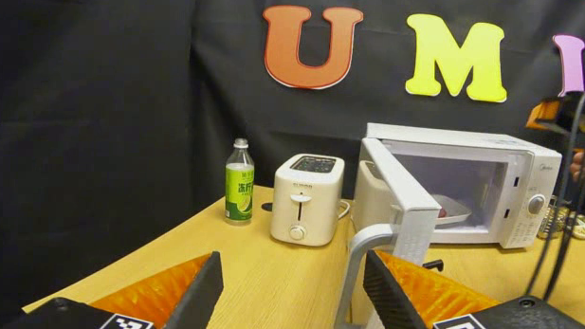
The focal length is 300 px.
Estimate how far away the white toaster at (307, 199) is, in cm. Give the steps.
Actual size ≈ 11.8 cm
Edges: (273, 196), (339, 202)
Apparent size = √((339 - 273)² + (202 - 196)²) = 66 px
Distance = focal length · actual size / apparent size = 300 · 11.8 / 66 = 53.6 cm
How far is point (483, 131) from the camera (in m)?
0.827
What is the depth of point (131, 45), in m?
0.688
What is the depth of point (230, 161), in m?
0.578
